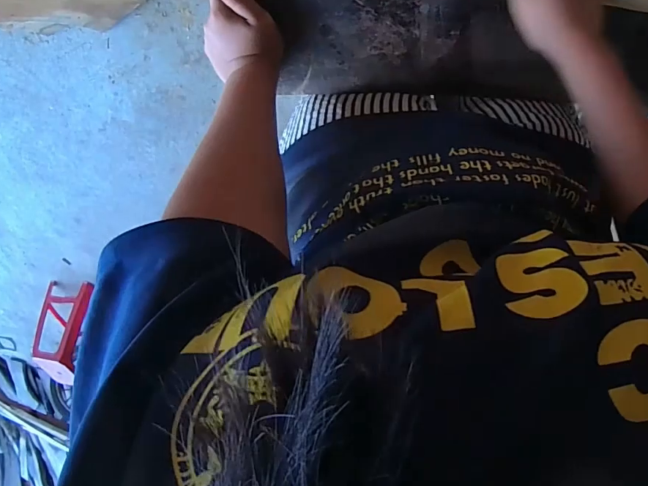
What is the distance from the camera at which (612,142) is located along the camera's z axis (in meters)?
0.29

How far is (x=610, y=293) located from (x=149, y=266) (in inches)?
8.88

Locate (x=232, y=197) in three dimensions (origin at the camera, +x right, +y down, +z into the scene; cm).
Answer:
(-5.9, -2.7, 28.3)

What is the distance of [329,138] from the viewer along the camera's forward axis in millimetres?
413

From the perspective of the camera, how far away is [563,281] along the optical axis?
15.9cm

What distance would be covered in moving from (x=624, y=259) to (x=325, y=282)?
128 millimetres

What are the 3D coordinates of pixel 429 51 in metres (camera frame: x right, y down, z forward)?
(0.100, -0.194, 0.419)

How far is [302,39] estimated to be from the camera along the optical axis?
0.43 m

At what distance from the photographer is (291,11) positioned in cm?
40.5

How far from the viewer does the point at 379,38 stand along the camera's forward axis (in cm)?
41.6

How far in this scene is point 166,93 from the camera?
137.1 centimetres

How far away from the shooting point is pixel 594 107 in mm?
297

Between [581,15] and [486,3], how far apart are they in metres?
0.10

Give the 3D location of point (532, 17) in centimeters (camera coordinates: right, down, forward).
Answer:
(16.6, -18.8, 31.0)

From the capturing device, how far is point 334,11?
1.311ft
